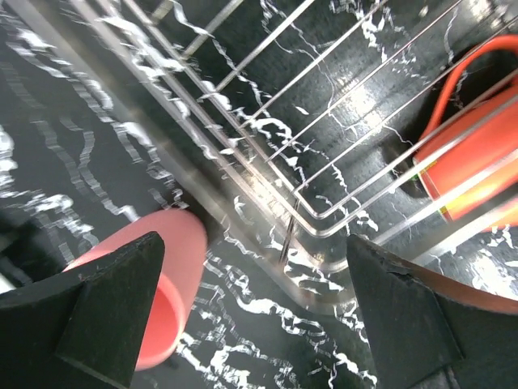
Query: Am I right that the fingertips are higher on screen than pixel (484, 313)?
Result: Yep.
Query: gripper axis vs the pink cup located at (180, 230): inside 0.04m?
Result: Nope.
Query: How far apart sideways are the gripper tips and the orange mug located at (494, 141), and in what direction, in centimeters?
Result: About 12.6cm right, I think.
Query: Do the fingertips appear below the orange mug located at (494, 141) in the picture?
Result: Yep.
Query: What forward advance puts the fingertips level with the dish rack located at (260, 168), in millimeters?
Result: Roughly 101mm.
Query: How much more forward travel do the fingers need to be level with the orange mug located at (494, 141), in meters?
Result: Looks like 0.049m.
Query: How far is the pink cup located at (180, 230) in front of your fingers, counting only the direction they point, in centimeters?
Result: The pink cup located at (180, 230): 4.7cm.
